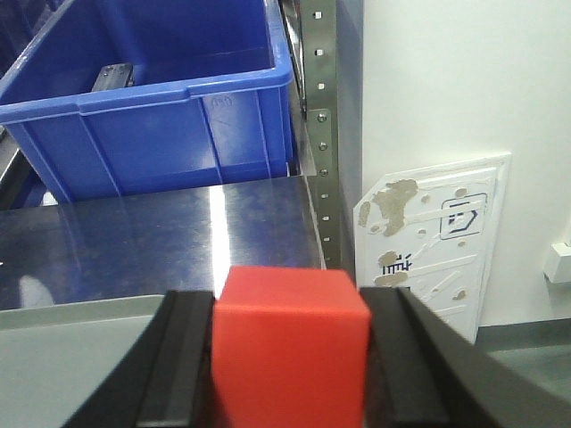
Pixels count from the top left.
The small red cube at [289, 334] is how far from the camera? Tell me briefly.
0.088 m or so.
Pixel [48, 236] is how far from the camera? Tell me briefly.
Roughly 0.514 m.
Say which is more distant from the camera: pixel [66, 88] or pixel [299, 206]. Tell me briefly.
Pixel [66, 88] lies farther out.
